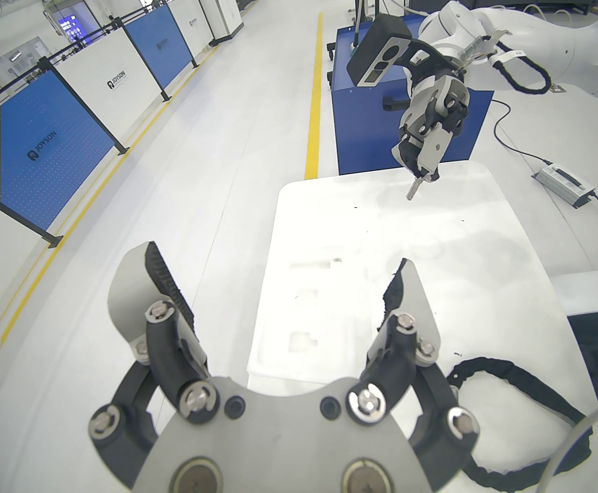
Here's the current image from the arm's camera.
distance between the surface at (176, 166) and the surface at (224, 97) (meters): 1.45
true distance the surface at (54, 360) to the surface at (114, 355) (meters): 0.53
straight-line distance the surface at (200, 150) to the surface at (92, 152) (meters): 1.45
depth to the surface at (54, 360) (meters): 1.33
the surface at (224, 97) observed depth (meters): 2.98
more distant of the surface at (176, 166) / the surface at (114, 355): surface at (176, 166)
